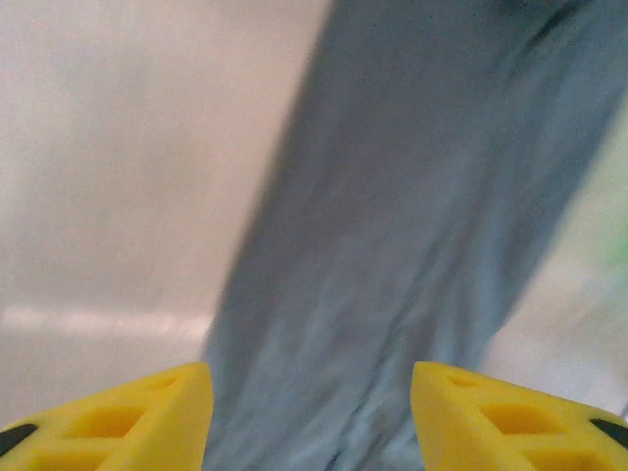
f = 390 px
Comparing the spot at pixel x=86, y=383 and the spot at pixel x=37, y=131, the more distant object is the spot at pixel x=86, y=383.
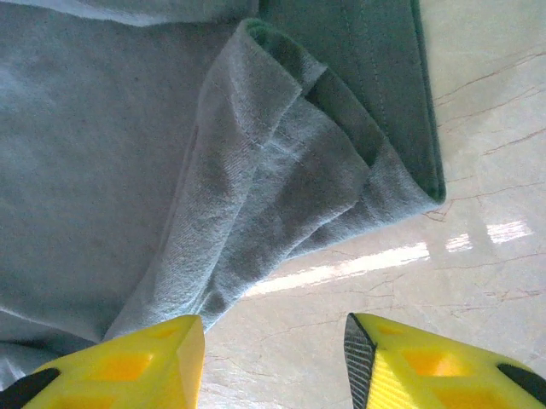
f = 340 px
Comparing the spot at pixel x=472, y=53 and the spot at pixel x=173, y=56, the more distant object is the spot at pixel x=173, y=56.
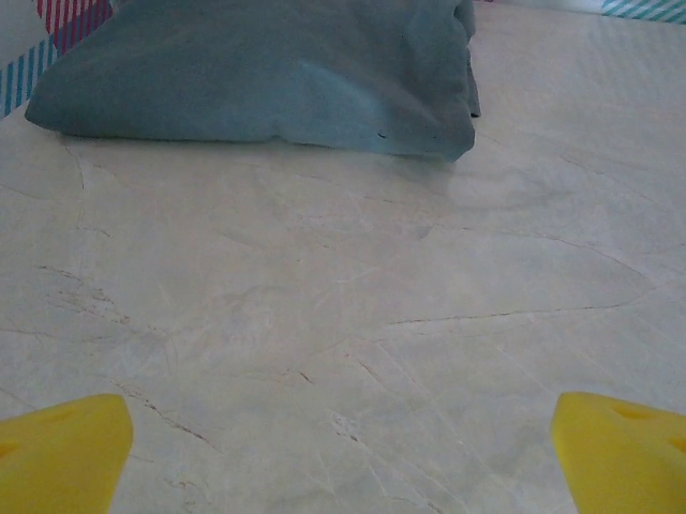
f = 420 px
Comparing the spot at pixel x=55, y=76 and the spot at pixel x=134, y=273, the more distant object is the spot at pixel x=55, y=76.
